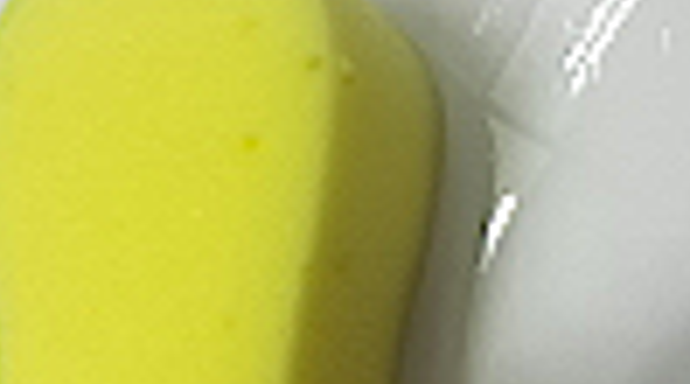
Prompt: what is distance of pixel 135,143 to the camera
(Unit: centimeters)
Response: 13.9 cm

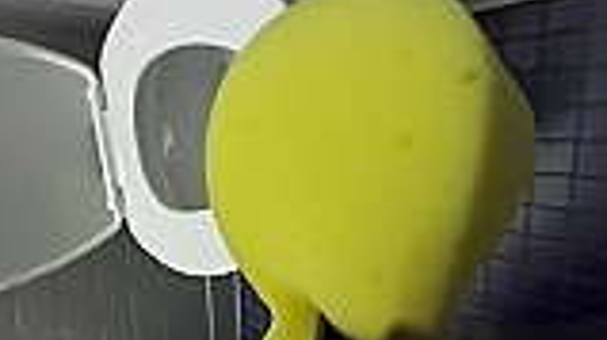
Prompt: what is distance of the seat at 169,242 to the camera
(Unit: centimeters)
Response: 46.6 cm

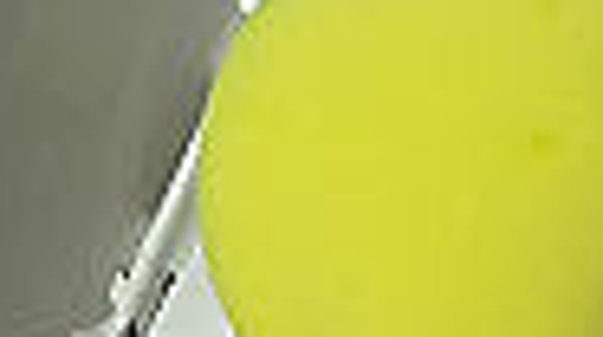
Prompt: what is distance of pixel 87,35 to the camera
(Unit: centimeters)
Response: 29.8 cm

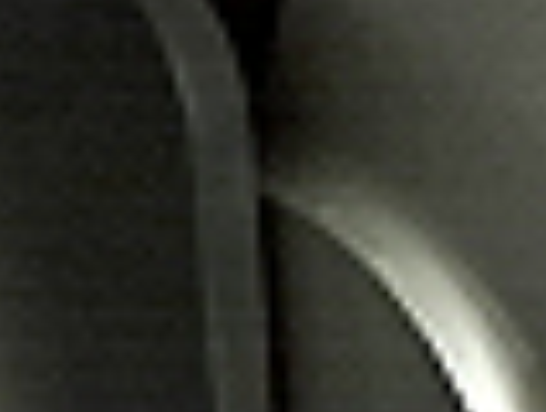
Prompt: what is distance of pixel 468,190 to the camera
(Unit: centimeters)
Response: 12.0 cm

